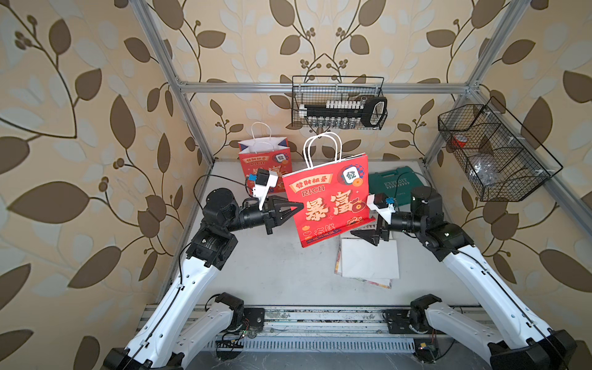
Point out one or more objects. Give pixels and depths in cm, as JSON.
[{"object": "floral painted paper bag", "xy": [386, 283], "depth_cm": 83.0}, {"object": "black socket set holder", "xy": [372, 112], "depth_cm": 85.3}, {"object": "aluminium base rail", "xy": [376, 328], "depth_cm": 74.6}, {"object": "clear plastic bag", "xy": [484, 172], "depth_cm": 71.3}]
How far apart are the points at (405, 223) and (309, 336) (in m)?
0.481
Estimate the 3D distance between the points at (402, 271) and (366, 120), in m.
0.592
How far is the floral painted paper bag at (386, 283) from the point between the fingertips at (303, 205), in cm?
50.0
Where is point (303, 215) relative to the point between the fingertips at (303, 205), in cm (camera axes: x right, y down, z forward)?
0.2, 2.6, 1.2
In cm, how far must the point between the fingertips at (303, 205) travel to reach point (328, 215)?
8.4
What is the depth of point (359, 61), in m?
0.864
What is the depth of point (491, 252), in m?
0.846
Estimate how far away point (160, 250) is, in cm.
86.1
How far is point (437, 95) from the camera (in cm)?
96.9
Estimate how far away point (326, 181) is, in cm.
55.5
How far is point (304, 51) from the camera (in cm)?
83.5
